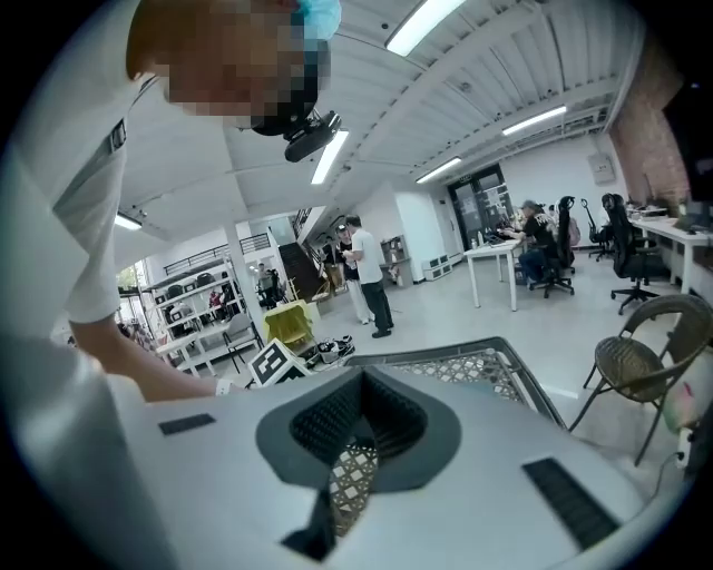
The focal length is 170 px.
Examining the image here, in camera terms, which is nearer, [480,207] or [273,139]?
[273,139]

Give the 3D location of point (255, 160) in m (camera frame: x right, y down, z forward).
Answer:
(-1.532, -1.773, 1.884)

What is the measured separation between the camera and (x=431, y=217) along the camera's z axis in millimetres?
4421

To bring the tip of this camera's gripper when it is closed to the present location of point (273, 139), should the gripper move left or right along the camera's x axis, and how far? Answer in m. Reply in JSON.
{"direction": "left", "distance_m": 1.134}

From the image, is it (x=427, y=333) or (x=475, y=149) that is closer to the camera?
(x=427, y=333)

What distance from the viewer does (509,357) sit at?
1.306 ft

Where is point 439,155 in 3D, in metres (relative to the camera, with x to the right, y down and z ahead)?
(1.782, -2.934, 3.112)

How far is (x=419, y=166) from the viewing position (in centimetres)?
359.9

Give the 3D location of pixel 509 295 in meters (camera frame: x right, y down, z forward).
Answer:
(2.120, 0.178, 1.956)

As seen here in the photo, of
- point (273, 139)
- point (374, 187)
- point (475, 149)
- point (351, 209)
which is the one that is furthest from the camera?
point (351, 209)

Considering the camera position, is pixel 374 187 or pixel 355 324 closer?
pixel 355 324

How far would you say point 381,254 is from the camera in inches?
188.59

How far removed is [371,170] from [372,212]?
1364 millimetres

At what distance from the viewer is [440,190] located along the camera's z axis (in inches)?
186.08

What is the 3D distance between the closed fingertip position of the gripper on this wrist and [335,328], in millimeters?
2819

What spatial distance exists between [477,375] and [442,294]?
2771mm

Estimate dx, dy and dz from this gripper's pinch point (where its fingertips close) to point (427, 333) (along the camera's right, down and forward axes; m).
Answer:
(0.776, 0.537, 1.753)

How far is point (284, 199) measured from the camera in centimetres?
344.5

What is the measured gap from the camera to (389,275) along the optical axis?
179.37 inches

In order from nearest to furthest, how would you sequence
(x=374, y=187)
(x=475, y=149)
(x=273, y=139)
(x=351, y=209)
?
(x=273, y=139) < (x=475, y=149) < (x=374, y=187) < (x=351, y=209)

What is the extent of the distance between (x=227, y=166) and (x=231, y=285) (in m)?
1.934

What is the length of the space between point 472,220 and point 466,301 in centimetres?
383.0

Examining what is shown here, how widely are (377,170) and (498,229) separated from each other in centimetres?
275.8

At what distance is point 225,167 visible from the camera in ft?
5.044

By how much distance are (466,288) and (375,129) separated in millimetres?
3031

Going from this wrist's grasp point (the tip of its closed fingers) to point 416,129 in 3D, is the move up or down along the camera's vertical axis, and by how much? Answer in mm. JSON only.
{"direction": "up", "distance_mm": 2606}

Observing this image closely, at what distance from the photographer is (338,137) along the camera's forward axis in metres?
1.544
